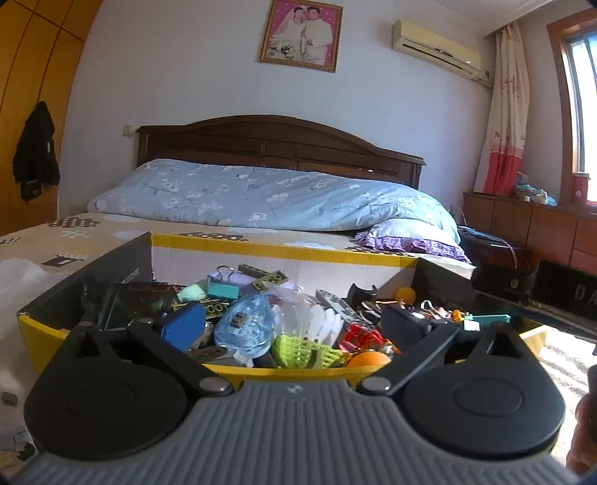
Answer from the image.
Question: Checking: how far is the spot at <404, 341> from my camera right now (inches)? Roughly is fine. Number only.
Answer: 4

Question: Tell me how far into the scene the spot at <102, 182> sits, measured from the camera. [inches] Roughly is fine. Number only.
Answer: 72

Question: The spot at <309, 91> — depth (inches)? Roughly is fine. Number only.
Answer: 72

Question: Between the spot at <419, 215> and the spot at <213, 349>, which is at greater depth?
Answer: spot at <419, 215>

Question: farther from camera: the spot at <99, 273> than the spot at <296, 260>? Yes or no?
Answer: no

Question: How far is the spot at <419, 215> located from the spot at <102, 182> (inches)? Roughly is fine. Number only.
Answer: 89

